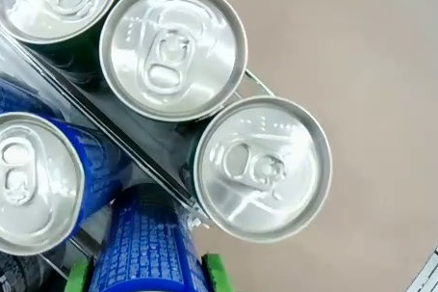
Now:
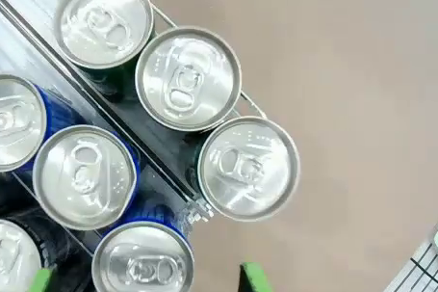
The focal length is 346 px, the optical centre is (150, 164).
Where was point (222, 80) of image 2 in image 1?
[220, 50]
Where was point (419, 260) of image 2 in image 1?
[437, 247]
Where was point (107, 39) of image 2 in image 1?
[60, 5]
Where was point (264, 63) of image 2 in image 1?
[265, 37]
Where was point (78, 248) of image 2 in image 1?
[54, 271]
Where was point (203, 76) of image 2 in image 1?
[194, 44]
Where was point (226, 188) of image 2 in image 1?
[232, 196]
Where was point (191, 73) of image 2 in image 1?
[176, 41]
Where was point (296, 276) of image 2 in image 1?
[313, 281]
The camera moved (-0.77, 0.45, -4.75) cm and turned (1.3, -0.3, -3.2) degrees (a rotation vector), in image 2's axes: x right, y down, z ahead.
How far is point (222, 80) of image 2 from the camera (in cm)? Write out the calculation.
In image 1: (220, 50)
Lens distortion: too large to triangulate
Estimated depth ≈ 16.5 cm
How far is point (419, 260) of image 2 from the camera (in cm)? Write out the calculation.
In image 1: (437, 247)
Lens distortion: too large to triangulate
Estimated depth ≈ 43.6 cm
